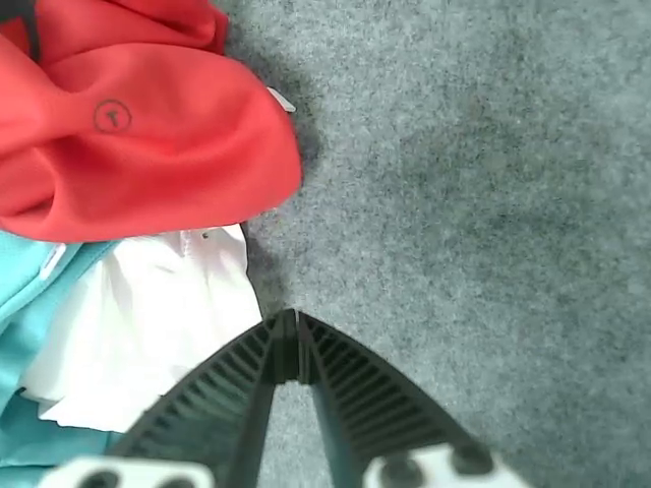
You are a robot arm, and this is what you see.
Depth to the spot at pixel 9,441, please. [millimetres]

178

What's the z-distance of the spot at pixel 99,413 from the camera (millimetres)?

192

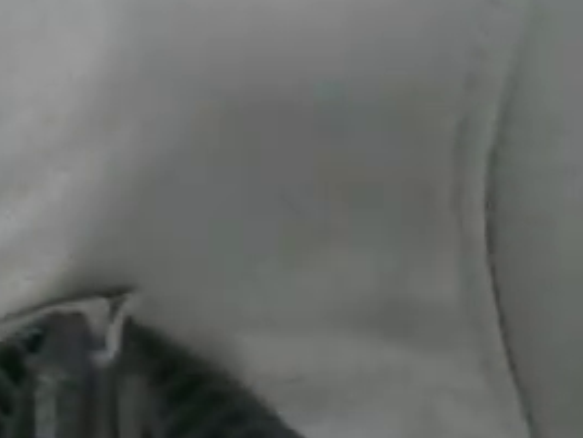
Depth to the spot at pixel 209,325, please. [millimetres]

122

What's the z-distance of the spot at pixel 290,231 from the camera (millimetres)?

117

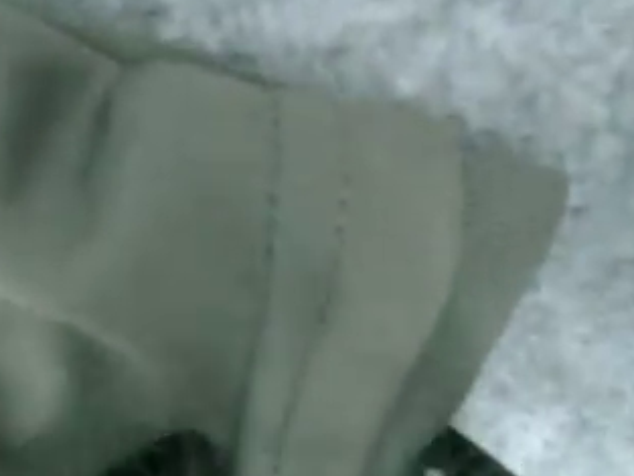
Depth to the spot at pixel 173,217, please. [millimetres]

98

What's the z-distance of the spot at pixel 185,306 from the camera (millimetres)?

102

